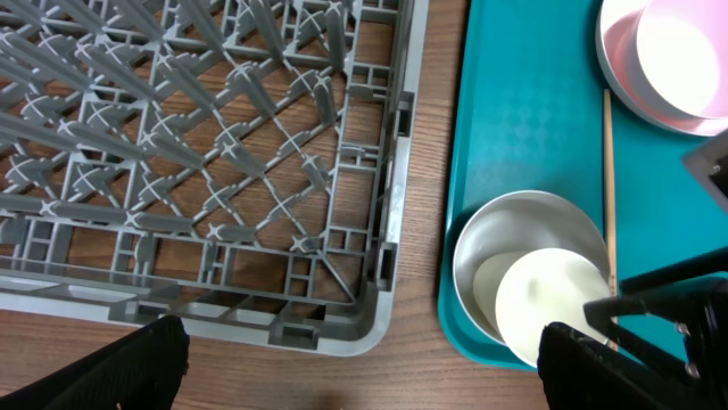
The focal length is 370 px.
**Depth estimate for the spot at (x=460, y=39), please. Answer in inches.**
Estimated at 13.4 inches.

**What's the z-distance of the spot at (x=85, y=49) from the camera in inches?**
9.2 inches.

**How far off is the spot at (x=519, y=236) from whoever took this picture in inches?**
About 12.5 inches.

